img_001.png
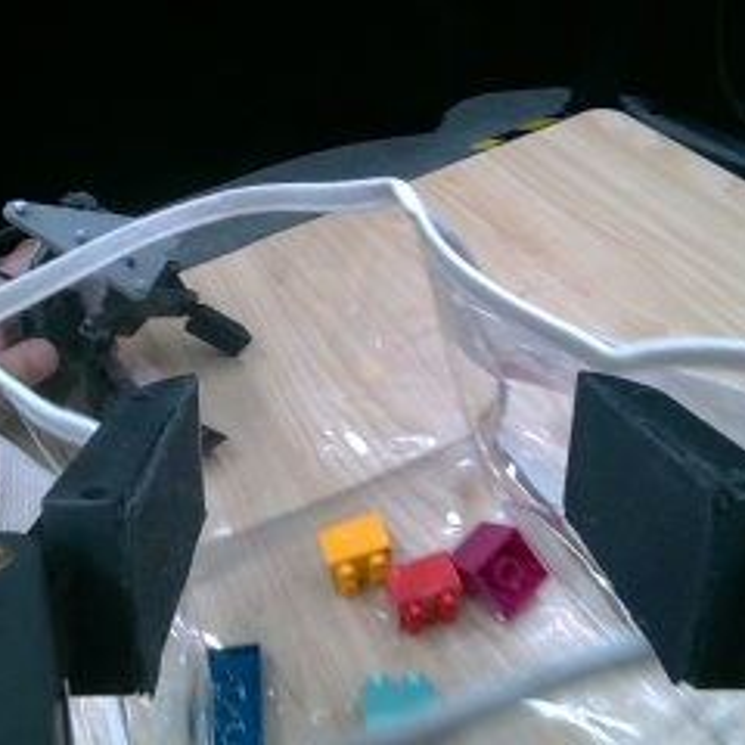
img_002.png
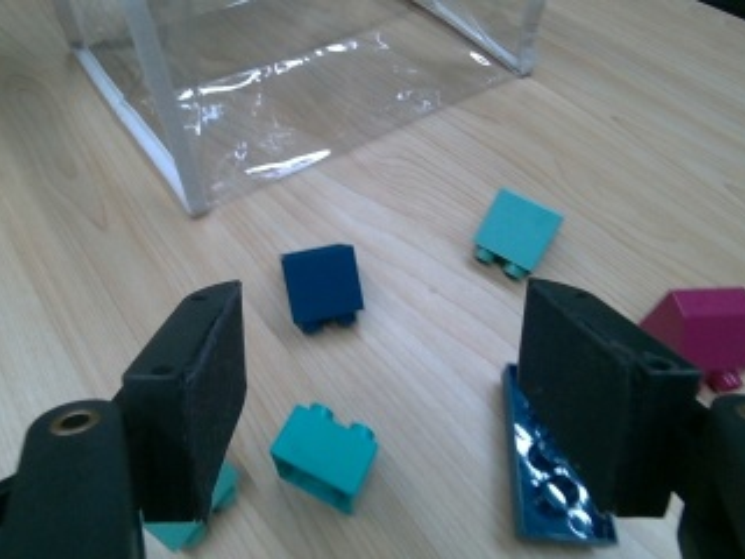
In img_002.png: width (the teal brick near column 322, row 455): 1.2in
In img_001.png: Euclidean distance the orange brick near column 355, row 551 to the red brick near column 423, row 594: 1.5in
